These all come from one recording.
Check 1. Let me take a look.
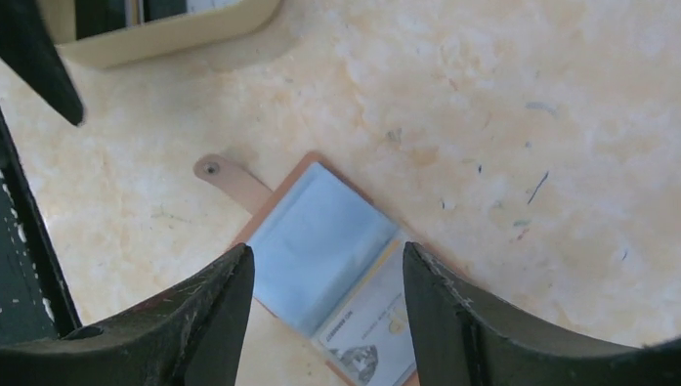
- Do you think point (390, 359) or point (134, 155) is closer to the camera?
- Point (390, 359) is closest.
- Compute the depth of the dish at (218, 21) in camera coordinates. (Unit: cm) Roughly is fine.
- Close to 29cm.
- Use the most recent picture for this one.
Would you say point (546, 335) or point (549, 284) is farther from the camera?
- Point (549, 284) is farther.
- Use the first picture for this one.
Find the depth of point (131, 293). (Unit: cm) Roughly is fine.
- It's 31cm away.
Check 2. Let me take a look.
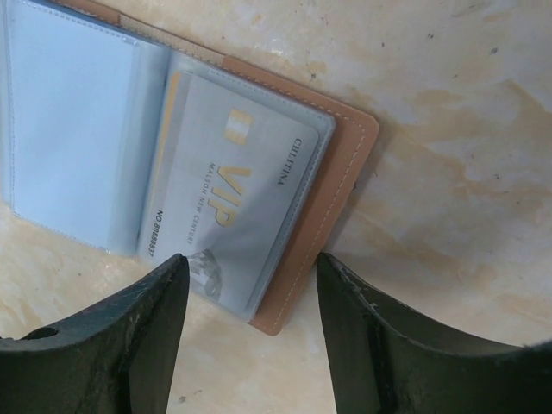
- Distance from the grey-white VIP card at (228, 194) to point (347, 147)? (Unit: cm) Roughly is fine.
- Best guess: 5cm.
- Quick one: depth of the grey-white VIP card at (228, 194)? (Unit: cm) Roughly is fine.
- Close to 14cm.
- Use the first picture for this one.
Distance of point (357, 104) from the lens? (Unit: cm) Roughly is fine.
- I'd say 30cm.
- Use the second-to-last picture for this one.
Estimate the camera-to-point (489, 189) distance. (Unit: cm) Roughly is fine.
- Its depth is about 28cm.
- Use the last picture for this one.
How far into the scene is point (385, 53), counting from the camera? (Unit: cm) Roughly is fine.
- 12cm.
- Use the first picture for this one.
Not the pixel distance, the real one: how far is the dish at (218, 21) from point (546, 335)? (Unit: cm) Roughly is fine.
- Close to 29cm.
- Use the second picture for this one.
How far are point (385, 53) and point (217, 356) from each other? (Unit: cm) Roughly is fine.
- Estimated: 16cm.
